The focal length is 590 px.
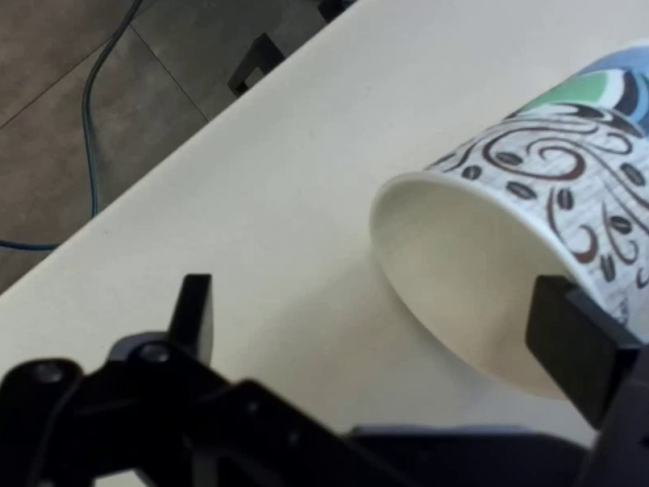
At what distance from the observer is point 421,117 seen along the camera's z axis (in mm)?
248

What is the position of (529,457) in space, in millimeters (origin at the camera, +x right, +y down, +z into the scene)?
(31, 33, 95)

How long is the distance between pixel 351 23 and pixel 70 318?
6.40 inches

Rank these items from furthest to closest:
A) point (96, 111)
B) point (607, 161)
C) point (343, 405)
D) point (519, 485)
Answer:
point (96, 111)
point (343, 405)
point (607, 161)
point (519, 485)

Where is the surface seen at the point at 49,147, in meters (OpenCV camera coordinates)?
(-0.487, -0.171, 1.000)

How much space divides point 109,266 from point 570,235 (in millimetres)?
163

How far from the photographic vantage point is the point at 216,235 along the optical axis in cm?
23.6

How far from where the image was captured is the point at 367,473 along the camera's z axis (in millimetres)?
78

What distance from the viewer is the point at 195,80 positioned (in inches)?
40.65

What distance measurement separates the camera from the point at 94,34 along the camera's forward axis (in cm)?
98.5

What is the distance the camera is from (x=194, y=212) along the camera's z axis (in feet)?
0.764

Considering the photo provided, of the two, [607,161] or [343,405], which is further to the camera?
[343,405]

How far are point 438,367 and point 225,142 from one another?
13.5 centimetres

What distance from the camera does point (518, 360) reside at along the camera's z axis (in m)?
0.217

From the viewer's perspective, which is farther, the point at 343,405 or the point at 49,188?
the point at 49,188

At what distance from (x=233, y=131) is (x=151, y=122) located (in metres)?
0.861

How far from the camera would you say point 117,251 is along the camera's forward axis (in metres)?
0.228

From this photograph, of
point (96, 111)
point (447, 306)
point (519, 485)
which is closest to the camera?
point (519, 485)

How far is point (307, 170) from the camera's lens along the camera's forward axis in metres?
0.241

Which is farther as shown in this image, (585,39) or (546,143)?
(585,39)

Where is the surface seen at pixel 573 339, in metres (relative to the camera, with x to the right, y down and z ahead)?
(0.057, 0.022, 0.145)

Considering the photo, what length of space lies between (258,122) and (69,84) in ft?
2.937

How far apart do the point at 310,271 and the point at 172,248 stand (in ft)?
0.189
